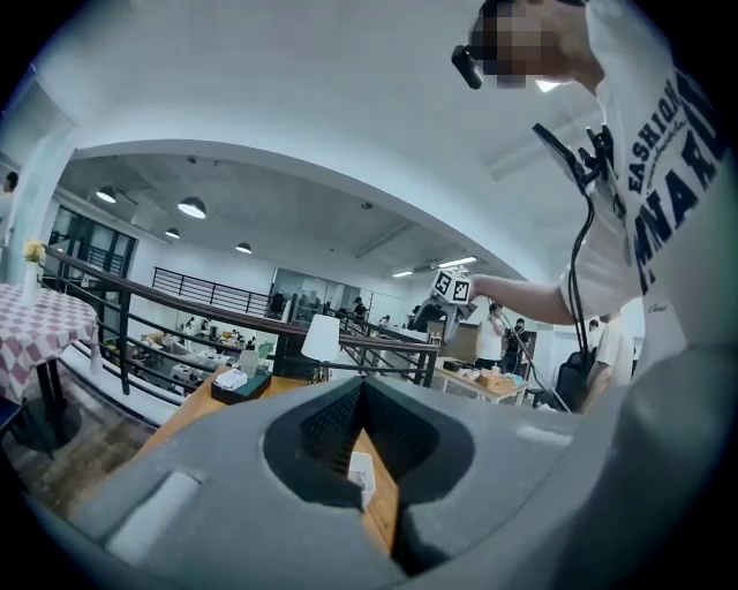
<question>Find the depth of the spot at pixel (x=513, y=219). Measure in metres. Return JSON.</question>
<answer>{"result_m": 2.145}</answer>
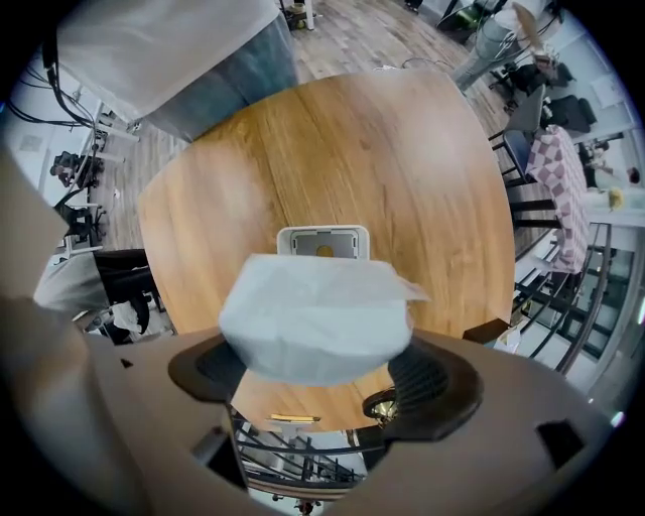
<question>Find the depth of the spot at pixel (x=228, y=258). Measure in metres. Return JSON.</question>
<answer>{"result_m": 0.292}</answer>
